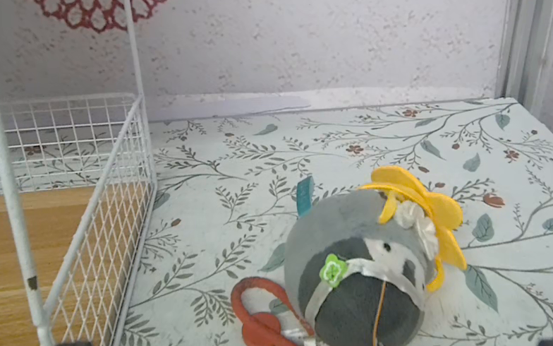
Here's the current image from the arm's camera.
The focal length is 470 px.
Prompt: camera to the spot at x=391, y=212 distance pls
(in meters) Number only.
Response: 0.250

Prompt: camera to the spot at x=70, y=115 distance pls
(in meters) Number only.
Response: 0.535

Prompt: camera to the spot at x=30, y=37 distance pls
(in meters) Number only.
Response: 0.507

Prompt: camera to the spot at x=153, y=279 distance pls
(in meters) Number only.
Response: 0.333

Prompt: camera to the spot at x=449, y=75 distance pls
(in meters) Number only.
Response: 0.550

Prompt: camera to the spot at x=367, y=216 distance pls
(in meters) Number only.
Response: 0.249

